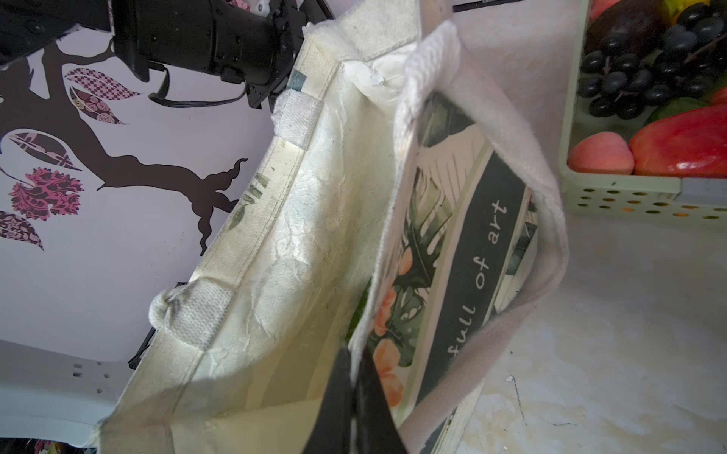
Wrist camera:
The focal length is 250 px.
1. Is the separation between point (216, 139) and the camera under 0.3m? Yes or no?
No
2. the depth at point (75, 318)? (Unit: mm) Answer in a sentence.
From where the picture was taken, point (75, 318) is about 509mm away.
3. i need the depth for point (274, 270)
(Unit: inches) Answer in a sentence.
The distance from the camera to point (274, 270) is 8.1in.
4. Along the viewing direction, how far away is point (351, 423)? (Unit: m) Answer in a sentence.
The z-distance from the camera to point (351, 423) is 0.065m.
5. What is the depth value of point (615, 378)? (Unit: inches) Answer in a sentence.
In this image, the depth of point (615, 378) is roughly 8.0in.
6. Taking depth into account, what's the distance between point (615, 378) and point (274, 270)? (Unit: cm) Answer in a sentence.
The straight-line distance between point (615, 378) and point (274, 270) is 28.5cm.
